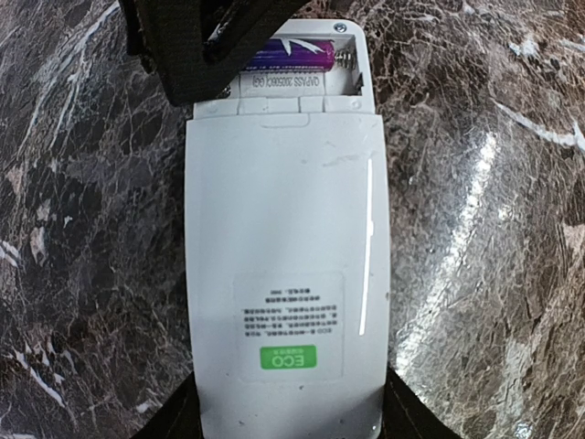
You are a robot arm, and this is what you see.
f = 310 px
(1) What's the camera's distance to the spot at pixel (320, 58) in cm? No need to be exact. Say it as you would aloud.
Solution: Eight centimetres
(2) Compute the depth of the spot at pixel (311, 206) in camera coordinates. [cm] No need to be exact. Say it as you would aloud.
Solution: Eight centimetres
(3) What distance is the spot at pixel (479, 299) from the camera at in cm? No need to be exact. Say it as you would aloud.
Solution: Nine centimetres
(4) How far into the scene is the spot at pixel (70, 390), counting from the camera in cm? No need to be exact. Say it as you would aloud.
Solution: Eleven centimetres
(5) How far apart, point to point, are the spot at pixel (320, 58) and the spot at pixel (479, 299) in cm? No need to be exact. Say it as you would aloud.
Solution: Nine centimetres
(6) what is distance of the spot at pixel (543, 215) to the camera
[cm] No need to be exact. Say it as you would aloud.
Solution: Nine centimetres
